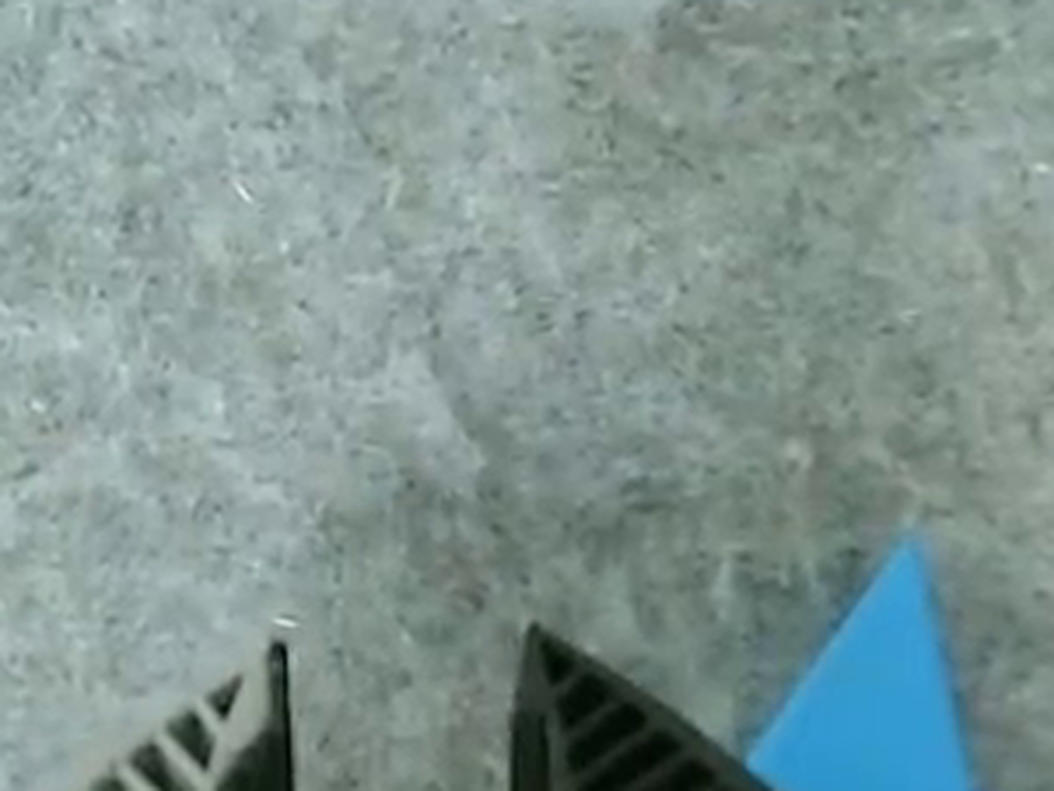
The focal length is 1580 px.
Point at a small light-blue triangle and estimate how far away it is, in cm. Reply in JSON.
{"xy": [873, 729], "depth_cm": 16.2}
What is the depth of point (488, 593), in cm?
17.9
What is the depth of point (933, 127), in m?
0.192
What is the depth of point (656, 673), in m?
0.175
